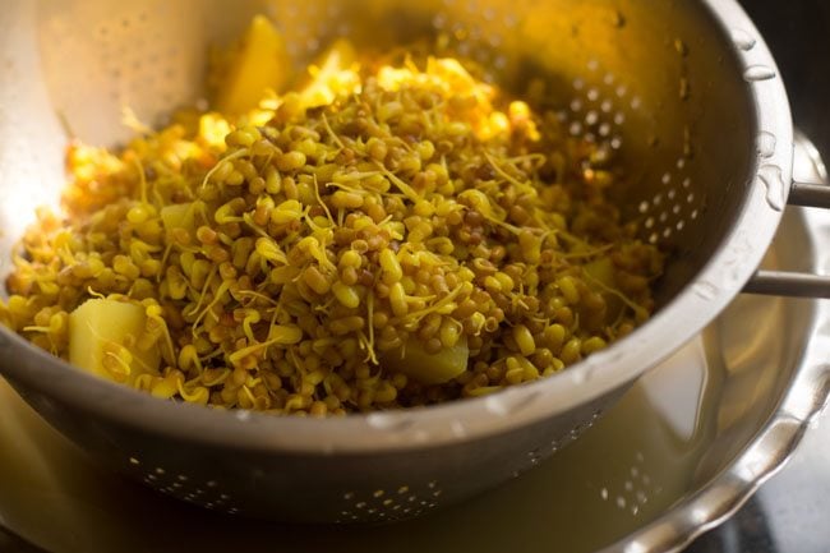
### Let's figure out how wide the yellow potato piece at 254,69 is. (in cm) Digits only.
1.6

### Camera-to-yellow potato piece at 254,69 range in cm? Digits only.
41.6

